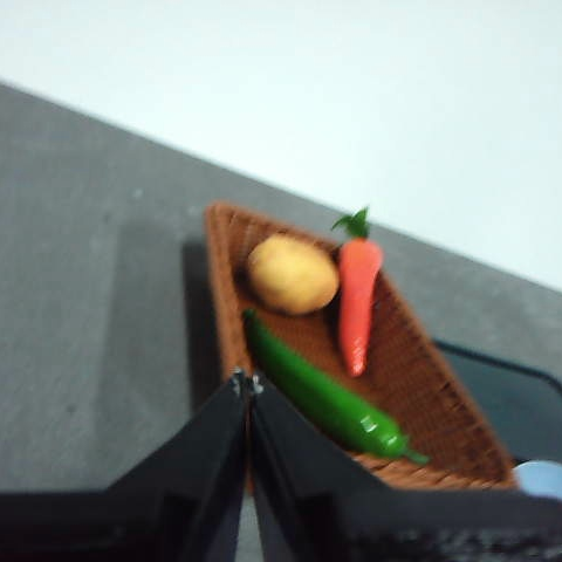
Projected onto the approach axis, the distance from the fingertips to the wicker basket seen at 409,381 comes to 247 mm.
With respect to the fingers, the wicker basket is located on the right.
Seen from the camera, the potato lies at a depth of 432 mm.
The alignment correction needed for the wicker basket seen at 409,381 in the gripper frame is 126 mm to the right and 146 mm down.
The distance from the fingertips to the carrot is 375 mm.
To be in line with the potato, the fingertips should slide 36 mm to the right.
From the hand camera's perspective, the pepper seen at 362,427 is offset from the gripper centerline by 137 mm down.
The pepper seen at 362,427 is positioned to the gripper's right.
